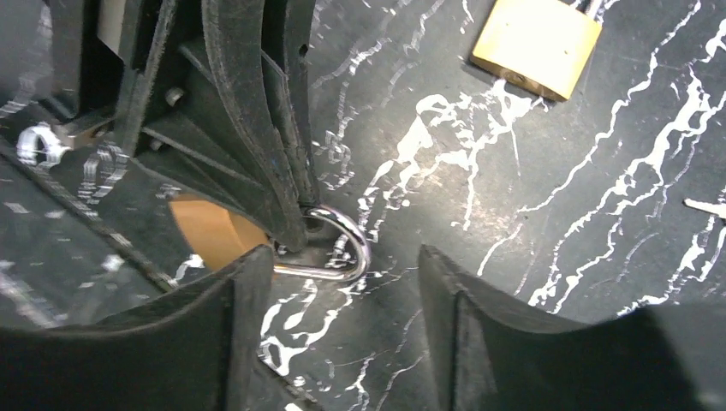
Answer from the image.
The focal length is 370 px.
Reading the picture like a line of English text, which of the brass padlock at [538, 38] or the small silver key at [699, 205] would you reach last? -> the small silver key
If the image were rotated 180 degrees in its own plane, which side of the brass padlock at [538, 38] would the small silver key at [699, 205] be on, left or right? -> left
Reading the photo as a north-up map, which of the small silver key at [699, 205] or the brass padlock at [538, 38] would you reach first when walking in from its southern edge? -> the small silver key
